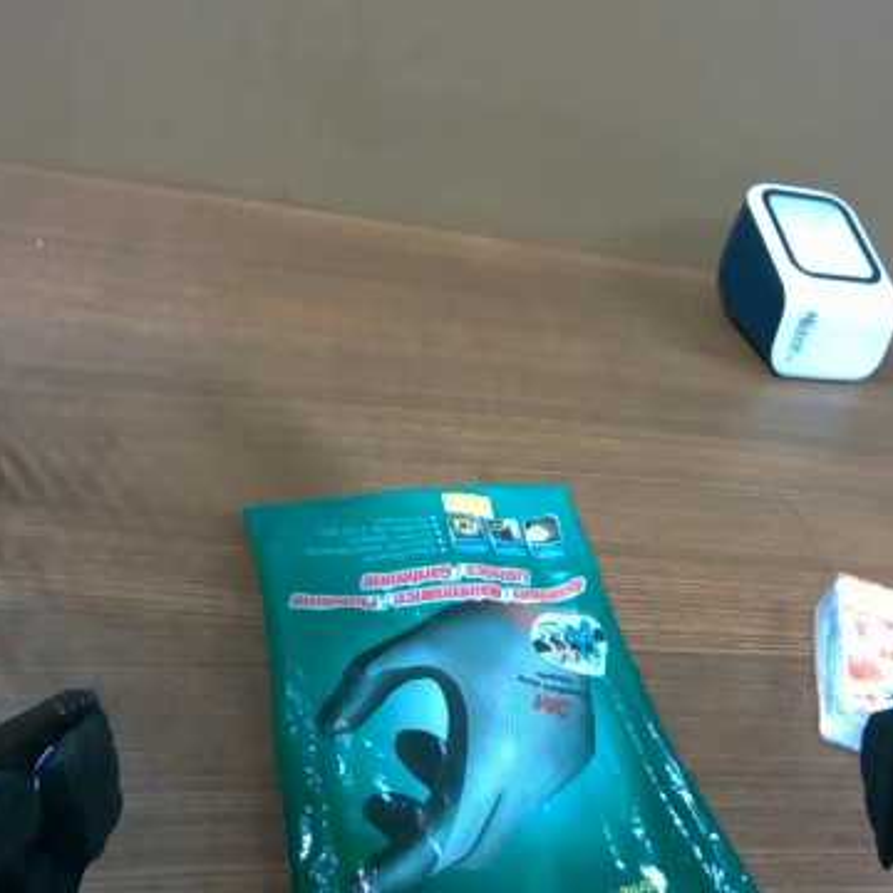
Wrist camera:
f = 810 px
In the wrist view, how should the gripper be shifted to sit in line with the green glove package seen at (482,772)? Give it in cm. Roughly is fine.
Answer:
left: 1 centimetre, down: 12 centimetres
